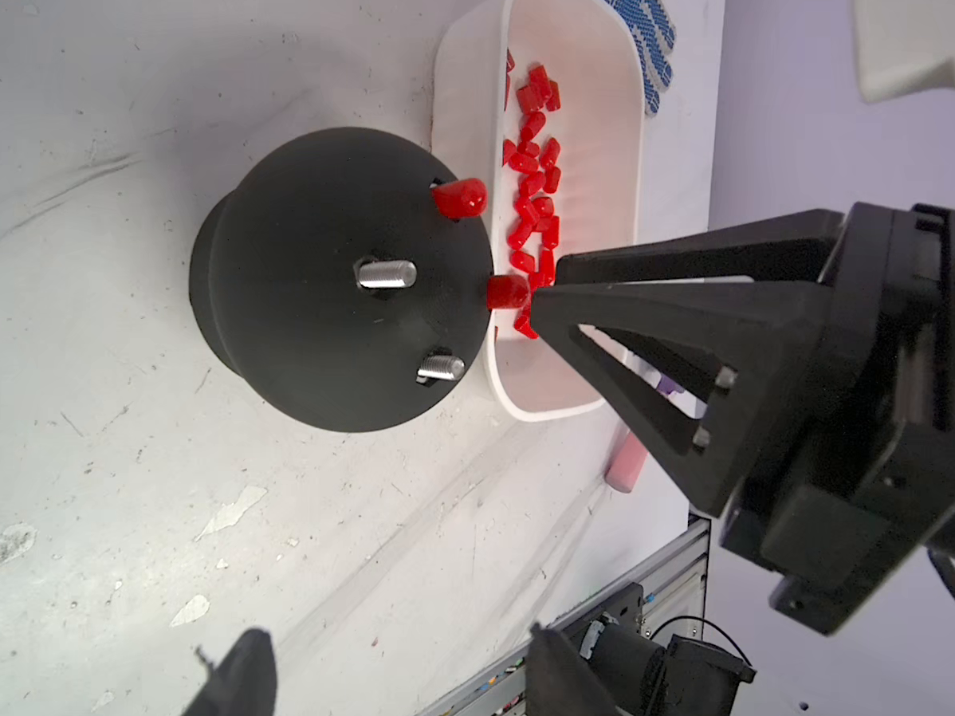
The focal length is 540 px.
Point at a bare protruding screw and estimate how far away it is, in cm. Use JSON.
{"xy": [383, 274], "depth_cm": 17.2}
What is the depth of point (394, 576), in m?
0.35
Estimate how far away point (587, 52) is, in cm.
37.8
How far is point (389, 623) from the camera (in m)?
0.35
